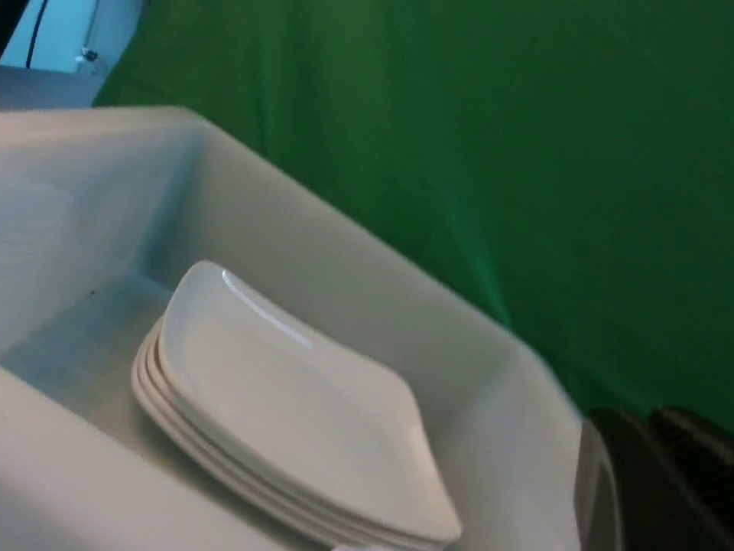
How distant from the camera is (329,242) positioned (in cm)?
62.9

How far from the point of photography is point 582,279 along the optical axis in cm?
66.3

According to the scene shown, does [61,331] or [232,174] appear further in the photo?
[232,174]

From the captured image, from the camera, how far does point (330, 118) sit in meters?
0.648

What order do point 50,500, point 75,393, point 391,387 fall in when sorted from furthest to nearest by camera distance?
point 391,387
point 75,393
point 50,500

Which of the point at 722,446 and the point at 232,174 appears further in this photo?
the point at 232,174

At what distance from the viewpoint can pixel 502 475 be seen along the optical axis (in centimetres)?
52.4

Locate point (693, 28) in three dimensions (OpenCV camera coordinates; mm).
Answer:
(288, -218, 613)

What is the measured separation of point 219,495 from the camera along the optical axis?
407mm

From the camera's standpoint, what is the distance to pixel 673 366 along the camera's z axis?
2.219ft

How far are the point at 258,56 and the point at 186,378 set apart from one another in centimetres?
34.2

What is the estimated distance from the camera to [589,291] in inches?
26.17

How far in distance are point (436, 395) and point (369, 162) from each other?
23.0 cm

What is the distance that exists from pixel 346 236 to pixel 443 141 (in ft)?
0.416

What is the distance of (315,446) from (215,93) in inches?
14.08

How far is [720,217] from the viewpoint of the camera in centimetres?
64.5

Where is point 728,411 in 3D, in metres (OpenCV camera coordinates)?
(0.357, 0.135, 0.683)

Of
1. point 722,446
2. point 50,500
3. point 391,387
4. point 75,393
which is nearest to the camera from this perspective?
point 722,446

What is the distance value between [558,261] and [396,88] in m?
0.224

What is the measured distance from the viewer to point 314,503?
0.401 metres

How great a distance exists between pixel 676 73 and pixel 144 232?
0.492 metres

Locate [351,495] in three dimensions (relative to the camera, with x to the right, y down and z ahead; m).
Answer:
(-0.010, 0.137, 0.430)

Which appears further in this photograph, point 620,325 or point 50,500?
point 620,325
